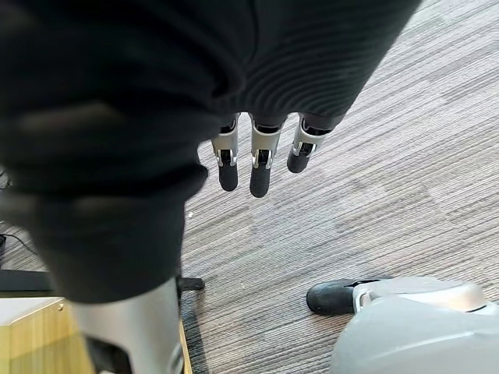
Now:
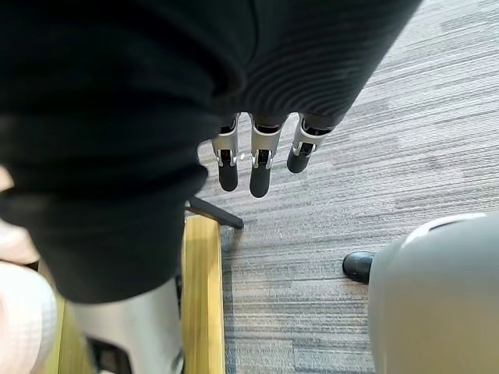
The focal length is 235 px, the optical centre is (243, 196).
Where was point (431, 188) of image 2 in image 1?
[362, 207]
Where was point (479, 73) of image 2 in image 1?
[372, 100]
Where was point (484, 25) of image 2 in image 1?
hidden
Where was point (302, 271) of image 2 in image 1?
[271, 319]
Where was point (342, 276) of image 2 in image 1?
[310, 314]
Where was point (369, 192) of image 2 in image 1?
[311, 223]
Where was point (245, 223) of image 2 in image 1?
[205, 281]
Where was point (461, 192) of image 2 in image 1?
[388, 204]
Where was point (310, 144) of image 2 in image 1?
on the gripper
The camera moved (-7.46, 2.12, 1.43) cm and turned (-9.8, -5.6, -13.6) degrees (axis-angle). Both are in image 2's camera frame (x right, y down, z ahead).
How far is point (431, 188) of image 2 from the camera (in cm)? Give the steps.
In image 1: (362, 207)
Lens distortion: small
Without the rotation = (362, 207) rotated by (9.8, 5.6, 13.6) degrees = (390, 199)
Parallax in x = 390 - 431 = -41 px
Pixels from centre = 390 - 243 = 147 px
Depth = (focal length * move right - pixels from centre * move ahead) / parallax = (235 * (-7.46) - 147 * 1.43) / (-41) = (-1753.1 - 210.21) / (-41) = -1963.31 / (-41) = 47.9 cm
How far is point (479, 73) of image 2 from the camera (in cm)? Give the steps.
In image 1: (372, 100)
Lens distortion: too large to triangulate
Depth by eye ≈ 48.4 cm
